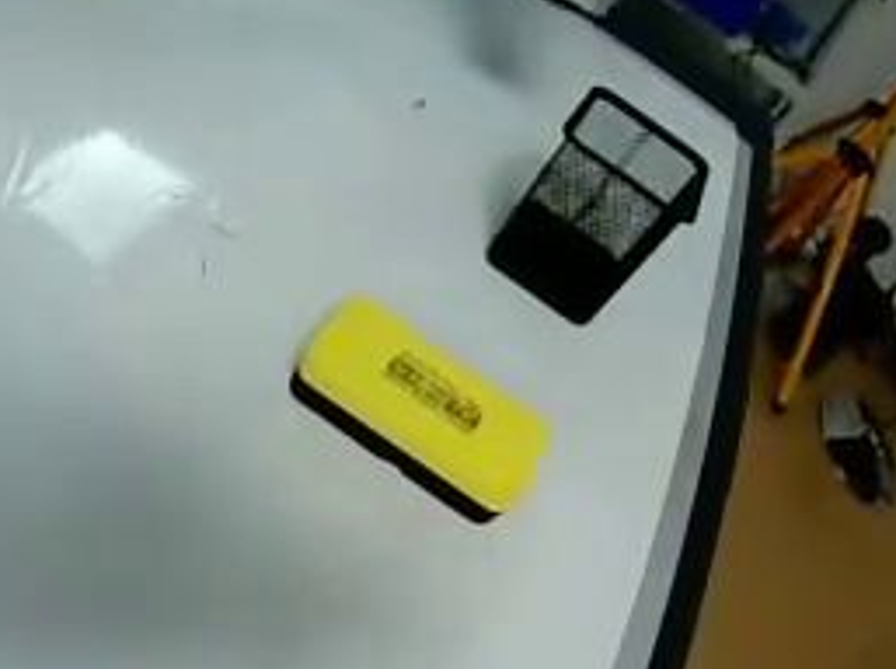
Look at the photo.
Tell me how long the yellow eraser at x=388, y=385 is, end to end.
10.9 centimeters
Please report the distance between the lens and the yellow eraser at x=388, y=385.
30.8 centimeters
